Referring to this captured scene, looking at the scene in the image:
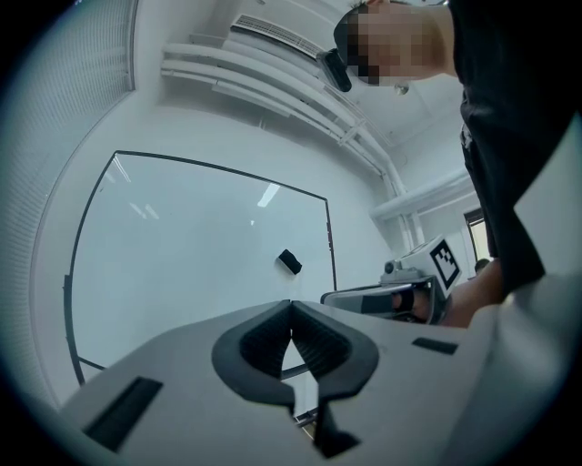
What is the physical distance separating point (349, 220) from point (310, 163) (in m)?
0.79

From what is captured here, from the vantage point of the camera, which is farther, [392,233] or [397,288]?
[392,233]

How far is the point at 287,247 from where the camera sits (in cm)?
64.1

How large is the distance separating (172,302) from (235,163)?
1008mm

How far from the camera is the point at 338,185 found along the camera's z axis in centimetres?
160.9

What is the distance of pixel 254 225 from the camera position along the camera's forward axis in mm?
589

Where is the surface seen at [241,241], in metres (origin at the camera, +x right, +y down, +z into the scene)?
(-0.202, 0.035, 0.541)

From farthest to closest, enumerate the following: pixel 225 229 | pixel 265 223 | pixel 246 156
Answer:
pixel 246 156
pixel 265 223
pixel 225 229

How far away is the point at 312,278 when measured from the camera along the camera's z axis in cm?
65.7

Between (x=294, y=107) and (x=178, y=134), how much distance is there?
44.39 inches

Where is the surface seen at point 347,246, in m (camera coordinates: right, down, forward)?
(0.588, 0.136, 1.353)

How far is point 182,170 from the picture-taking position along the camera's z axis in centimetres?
48.7

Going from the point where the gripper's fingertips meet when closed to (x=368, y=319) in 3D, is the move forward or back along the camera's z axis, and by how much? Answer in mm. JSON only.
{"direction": "back", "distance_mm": 45}

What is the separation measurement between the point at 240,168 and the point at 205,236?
730 mm

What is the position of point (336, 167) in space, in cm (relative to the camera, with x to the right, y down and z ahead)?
(61.5, -89.1, 171.9)

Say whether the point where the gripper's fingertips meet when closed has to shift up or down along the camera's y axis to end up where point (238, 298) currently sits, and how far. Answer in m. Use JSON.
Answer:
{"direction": "down", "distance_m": 0.191}

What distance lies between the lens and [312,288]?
0.64m

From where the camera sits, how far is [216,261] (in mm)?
471

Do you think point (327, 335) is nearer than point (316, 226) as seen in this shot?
Yes

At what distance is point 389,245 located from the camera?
6.325ft

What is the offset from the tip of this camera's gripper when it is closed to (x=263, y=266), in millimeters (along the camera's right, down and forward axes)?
(-123, 85, 445)

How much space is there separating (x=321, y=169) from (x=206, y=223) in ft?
4.69

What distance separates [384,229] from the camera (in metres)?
1.96

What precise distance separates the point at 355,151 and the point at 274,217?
169.2 cm

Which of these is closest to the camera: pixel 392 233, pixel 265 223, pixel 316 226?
pixel 265 223

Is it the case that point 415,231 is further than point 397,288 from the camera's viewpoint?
Yes

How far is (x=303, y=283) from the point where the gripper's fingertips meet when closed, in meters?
0.55
